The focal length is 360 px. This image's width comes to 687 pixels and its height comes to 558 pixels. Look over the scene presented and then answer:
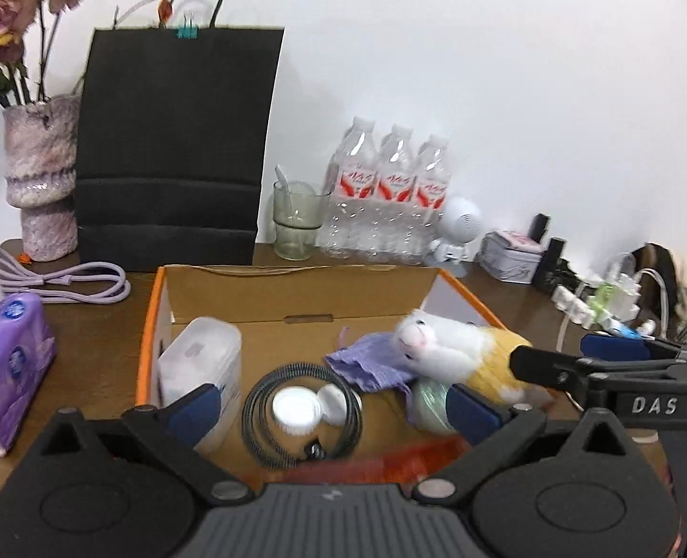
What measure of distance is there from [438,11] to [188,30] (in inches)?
15.05

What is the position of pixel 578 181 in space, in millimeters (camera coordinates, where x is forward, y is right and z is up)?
(653, 532, 228)

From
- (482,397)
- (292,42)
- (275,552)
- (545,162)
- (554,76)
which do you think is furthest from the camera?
(545,162)

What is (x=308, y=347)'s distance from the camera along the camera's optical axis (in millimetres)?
365

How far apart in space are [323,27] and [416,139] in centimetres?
23.8

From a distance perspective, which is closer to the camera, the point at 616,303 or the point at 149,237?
the point at 149,237

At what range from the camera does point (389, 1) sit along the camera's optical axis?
0.422 m

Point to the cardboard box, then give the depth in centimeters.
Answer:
(303, 292), 38.7 centimeters

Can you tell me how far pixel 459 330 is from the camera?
0.263 m

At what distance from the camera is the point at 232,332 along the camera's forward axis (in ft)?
0.786

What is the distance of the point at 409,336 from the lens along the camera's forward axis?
10.42 inches

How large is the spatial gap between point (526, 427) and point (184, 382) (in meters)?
0.190

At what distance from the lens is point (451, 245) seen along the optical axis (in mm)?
608

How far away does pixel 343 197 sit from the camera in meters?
0.522

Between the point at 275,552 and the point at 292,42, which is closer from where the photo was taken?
the point at 275,552

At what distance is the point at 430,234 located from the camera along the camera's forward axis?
59.2 centimetres

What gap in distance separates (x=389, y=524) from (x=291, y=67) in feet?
1.791

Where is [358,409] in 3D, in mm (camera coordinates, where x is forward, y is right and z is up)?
(252, 11, -97)
